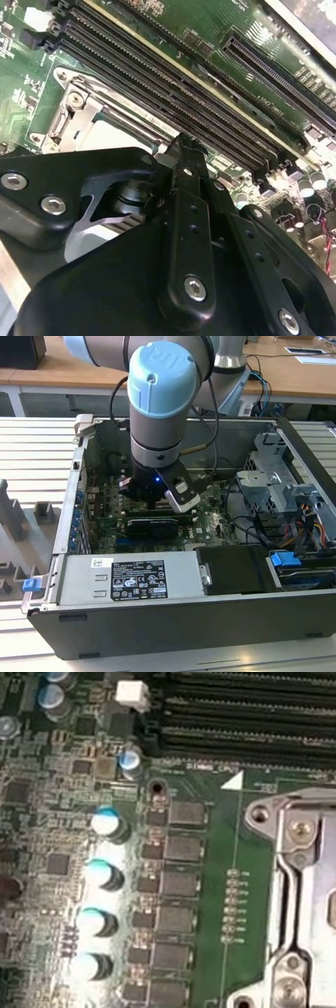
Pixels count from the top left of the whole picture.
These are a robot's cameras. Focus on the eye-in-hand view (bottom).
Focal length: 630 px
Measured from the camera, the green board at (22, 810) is 19.9 centimeters away.
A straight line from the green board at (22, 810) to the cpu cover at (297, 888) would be 8.6 centimeters long.
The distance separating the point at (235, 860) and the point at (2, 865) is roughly 6.9 centimeters.
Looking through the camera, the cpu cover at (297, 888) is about 17.8 centimeters away.
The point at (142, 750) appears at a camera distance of 19.3 centimeters.
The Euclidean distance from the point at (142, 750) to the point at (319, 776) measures 5.4 centimeters.
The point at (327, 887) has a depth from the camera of 17.6 centimeters.
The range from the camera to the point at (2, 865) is 19.7 centimeters.
